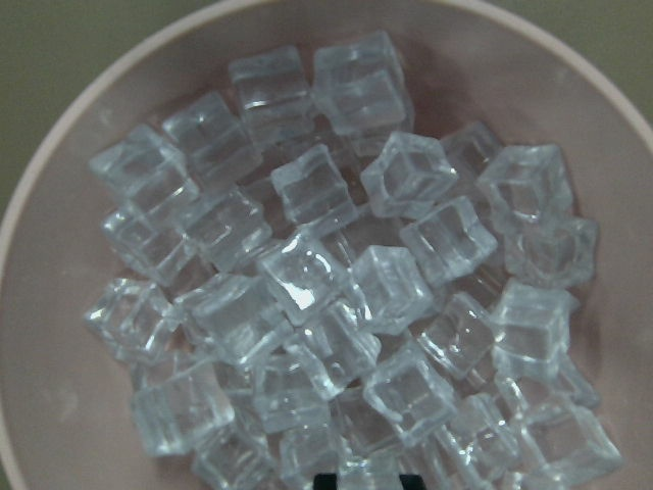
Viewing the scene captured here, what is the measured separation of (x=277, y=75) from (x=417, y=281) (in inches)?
3.21

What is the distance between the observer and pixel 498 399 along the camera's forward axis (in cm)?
16.7

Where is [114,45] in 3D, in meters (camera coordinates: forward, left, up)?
(0.217, 0.098, 0.091)

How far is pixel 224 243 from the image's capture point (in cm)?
16.4

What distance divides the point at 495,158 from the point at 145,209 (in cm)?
11.8

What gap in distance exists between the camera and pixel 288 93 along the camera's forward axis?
5.80 inches

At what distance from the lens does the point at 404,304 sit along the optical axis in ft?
0.53

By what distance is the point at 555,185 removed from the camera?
0.15m

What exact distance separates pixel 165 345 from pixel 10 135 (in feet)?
0.45

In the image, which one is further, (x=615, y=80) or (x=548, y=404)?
(x=615, y=80)

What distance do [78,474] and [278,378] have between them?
67 millimetres

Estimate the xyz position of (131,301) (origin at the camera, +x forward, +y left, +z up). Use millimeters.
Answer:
(167, 70, -21)

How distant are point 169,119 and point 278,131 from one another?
3.4cm

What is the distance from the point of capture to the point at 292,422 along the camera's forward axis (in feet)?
0.54

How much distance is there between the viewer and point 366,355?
6.39 inches

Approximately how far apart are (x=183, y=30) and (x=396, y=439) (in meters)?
0.14

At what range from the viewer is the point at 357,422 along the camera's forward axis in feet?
0.55

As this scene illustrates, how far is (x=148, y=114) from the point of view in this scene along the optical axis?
0.465 feet

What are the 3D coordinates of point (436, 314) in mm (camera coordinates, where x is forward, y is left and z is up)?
(170, -39, -26)

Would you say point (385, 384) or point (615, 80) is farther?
point (615, 80)
